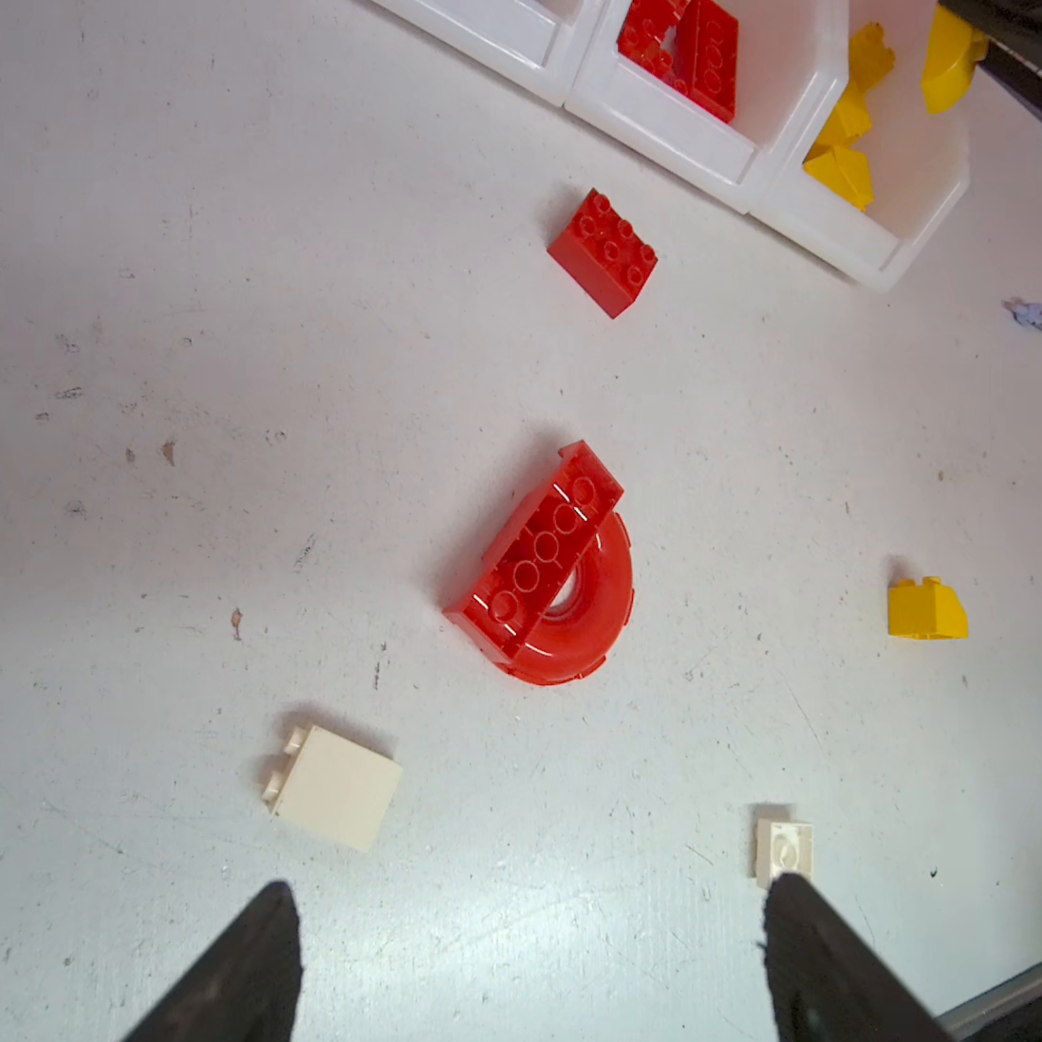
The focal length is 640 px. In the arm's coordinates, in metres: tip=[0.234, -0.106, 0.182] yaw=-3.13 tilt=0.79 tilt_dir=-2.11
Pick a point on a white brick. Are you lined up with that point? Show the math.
White brick: pixel (337, 801)
Spot straight below the gripper: (320, 783)
Offset right in the image ≈ 0.006 m
Offset up in the image ≈ -0.006 m
Image right, in the arm's axes = (cos(yaw), sin(yaw)) = (cos(-3.13), sin(-3.13)) = (-1.000, -0.012)
Image up, in the arm's axes = (-sin(yaw), cos(yaw)) = (0.012, -1.000)
Move = offset right · image right + offset up · image up = 0.006 · (-1.000, -0.012) + (-0.006) · (0.012, -1.000) = (-0.006, 0.006) m
New position = tip + move = (0.234, -0.106) + (-0.006, 0.006) = (0.228, -0.100) m
Length of the move = √((-0.006)² + 0.006²) = 0.008 m
Lined up (within 0.02 m)? 0.008 < 0.02, so yes
